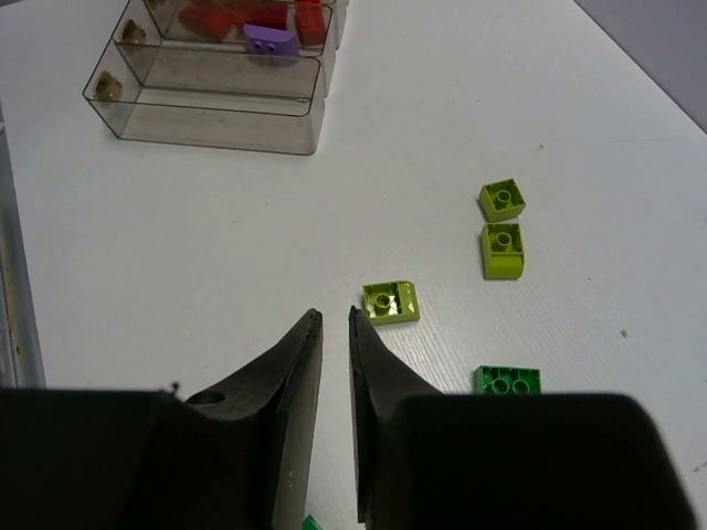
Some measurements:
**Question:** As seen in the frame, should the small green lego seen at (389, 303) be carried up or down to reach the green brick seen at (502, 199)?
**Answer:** Up.

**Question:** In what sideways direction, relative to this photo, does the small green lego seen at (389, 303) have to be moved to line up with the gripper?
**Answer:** Left.

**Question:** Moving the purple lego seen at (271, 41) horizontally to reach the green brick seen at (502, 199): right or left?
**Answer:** Right.

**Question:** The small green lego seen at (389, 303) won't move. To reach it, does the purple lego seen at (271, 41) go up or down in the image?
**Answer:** Down.

